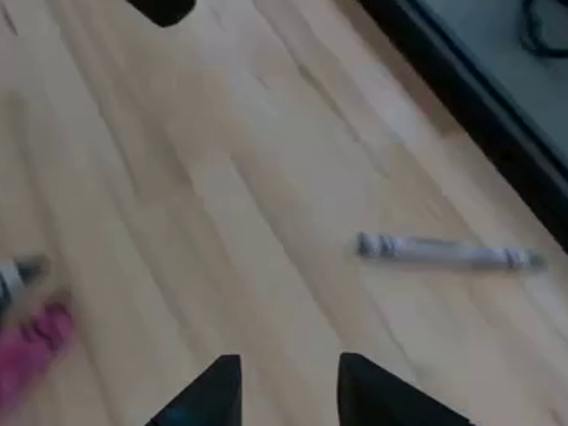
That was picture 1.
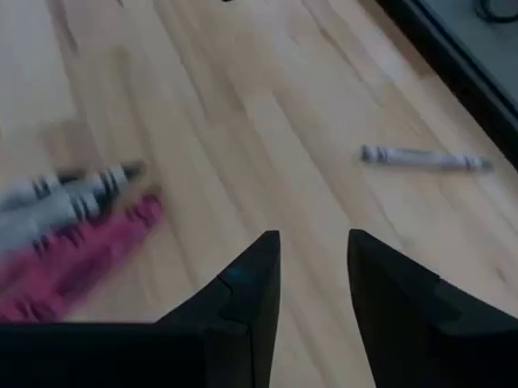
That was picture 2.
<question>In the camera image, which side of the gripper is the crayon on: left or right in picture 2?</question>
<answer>right</answer>
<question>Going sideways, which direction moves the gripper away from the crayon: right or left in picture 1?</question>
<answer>left</answer>
